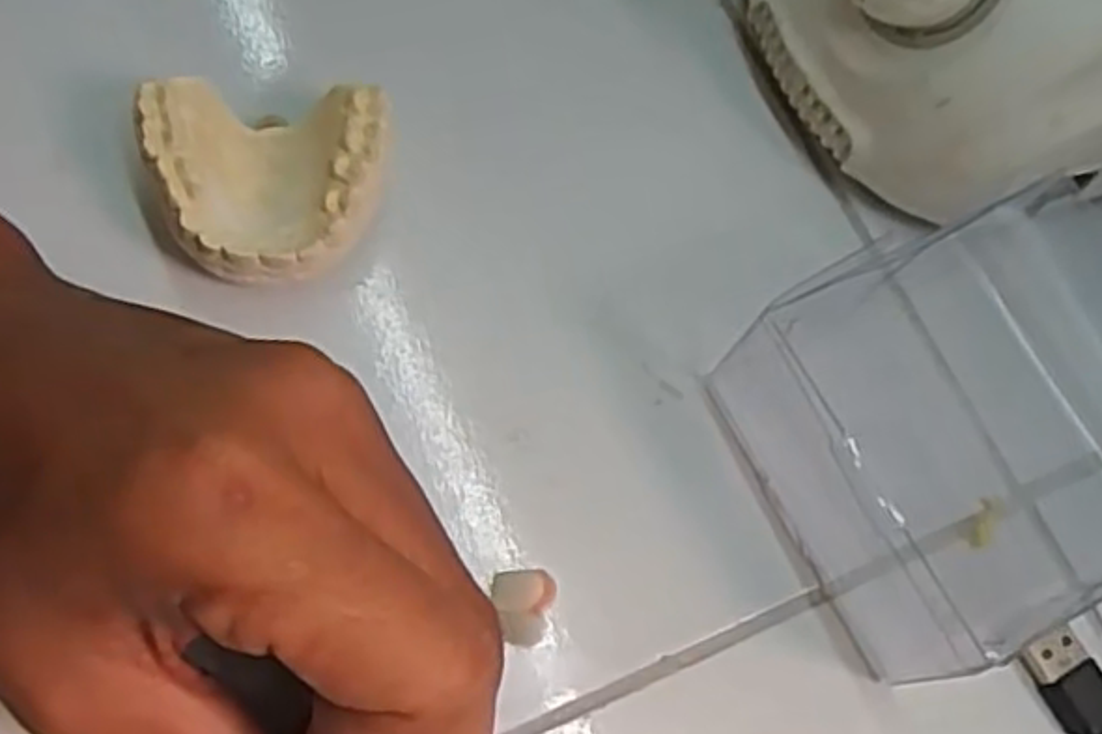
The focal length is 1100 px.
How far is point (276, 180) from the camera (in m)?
0.25
